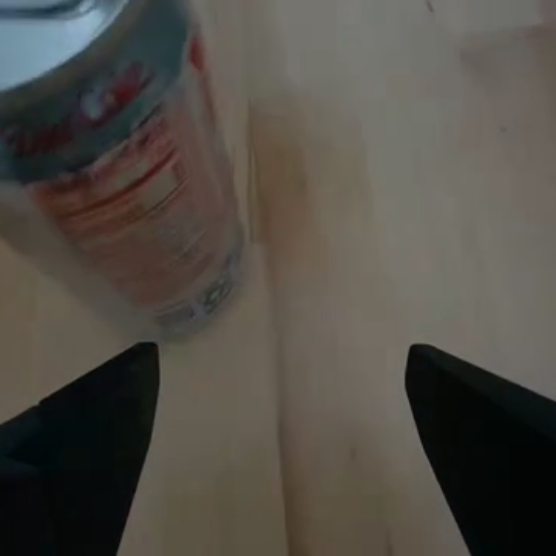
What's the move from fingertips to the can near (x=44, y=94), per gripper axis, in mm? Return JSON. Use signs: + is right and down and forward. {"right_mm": -41, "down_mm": -56, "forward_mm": -13}
